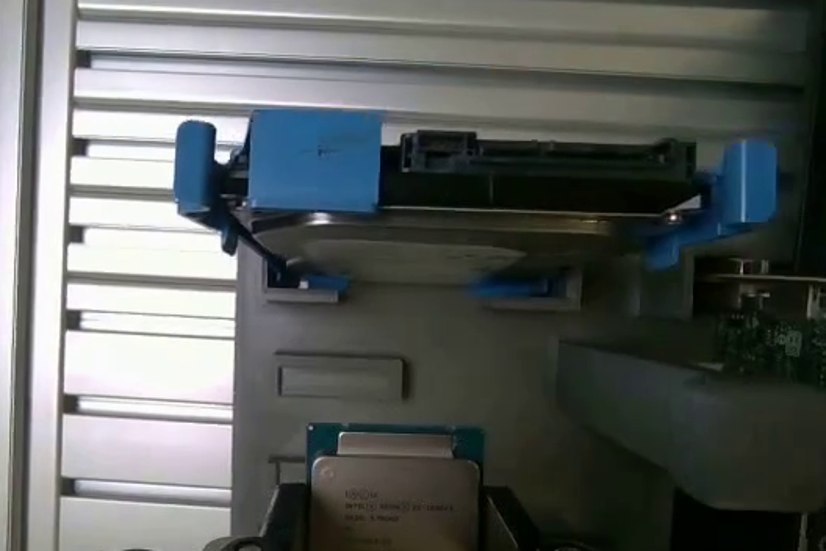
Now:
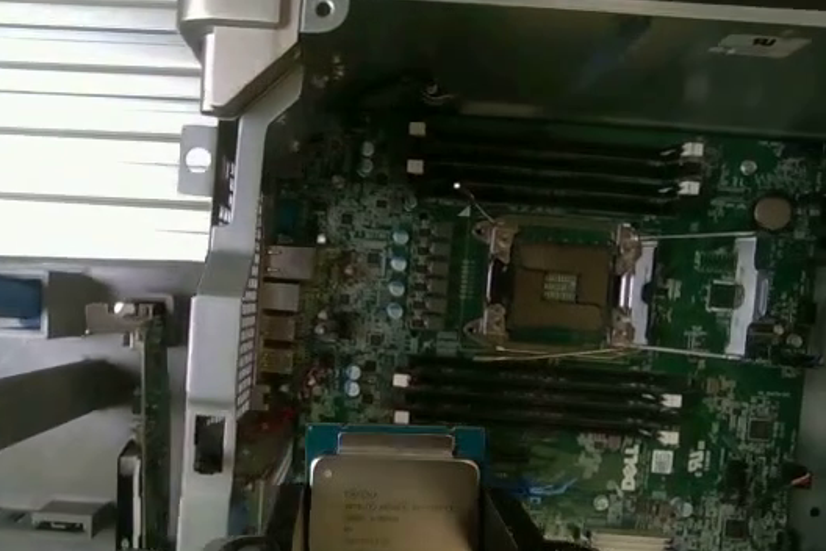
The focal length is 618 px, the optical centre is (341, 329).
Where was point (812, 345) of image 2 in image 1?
out of view
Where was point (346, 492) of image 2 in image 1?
moved
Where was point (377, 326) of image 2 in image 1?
out of view
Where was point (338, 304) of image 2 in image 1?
out of view
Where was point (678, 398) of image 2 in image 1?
out of view
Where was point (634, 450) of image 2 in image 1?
out of view
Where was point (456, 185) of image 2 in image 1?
out of view
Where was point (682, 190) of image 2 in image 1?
out of view
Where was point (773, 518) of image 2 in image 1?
out of view
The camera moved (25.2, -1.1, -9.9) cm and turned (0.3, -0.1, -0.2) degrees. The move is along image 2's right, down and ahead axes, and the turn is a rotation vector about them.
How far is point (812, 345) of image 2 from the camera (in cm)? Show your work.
Same point in image 1: out of view, so can't triangulate
Depth by eye ≈ 34.7 cm
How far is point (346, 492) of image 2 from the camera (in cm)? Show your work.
Same point in image 1: it moved, so can't triangulate
Depth by eye ≈ 13.8 cm
